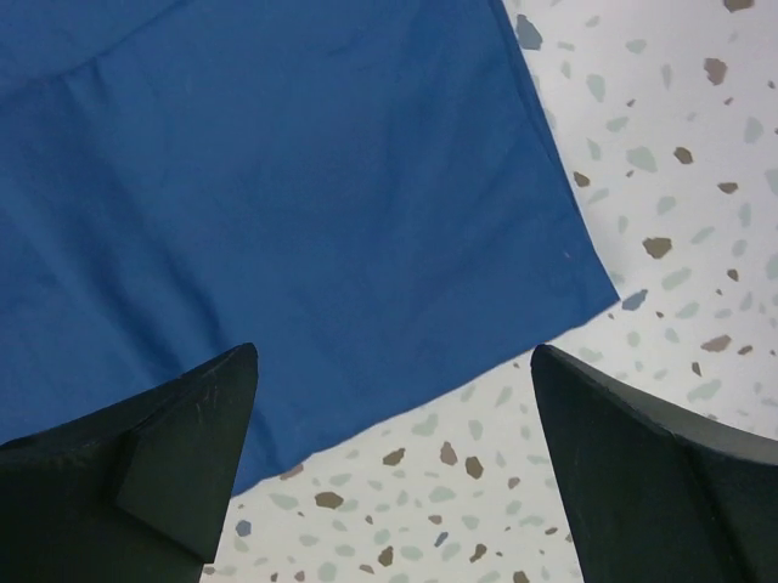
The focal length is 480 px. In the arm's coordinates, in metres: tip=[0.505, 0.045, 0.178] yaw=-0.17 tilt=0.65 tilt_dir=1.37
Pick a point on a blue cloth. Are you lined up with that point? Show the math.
Blue cloth: at (322, 182)
Where the gripper would land if lowered straight down: (391, 270)
Offset right in the picture: about -0.042 m
Offset up in the picture: about 0.055 m
Picture right, in the arm's axes = (cos(yaw), sin(yaw)) = (cos(-0.17), sin(-0.17)) = (0.986, -0.169)
Picture up, in the arm's axes = (-sin(yaw), cos(yaw)) = (0.169, 0.986)
Move = offset right * picture right + offset up * picture up = -0.042 * (0.986, -0.169) + 0.055 * (0.169, 0.986) = (-0.032, 0.061) m
New position = tip + move = (0.505, 0.045) + (-0.032, 0.061) = (0.473, 0.106) m
Distance to move = sqrt((-0.032)^2 + 0.061^2) = 0.069 m
Lined up (within 0.02 m)? 0.069 >= 0.02, so no
